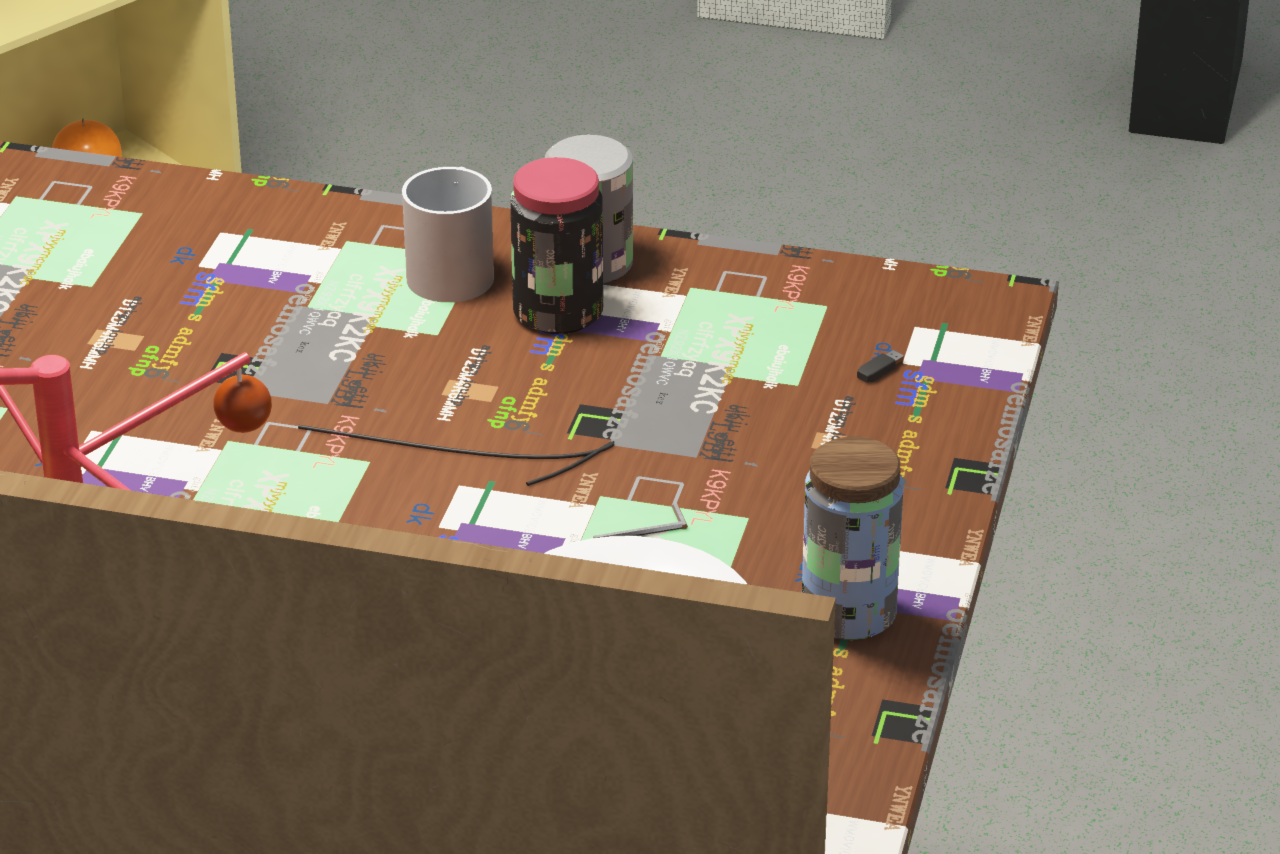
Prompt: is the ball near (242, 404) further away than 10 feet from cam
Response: no

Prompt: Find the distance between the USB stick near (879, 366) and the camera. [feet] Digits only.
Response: 9.3

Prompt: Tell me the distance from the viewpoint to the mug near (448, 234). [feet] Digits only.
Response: 9.5

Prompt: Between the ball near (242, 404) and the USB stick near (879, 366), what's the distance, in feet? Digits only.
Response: 1.9

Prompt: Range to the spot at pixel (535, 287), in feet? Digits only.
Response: 9.4

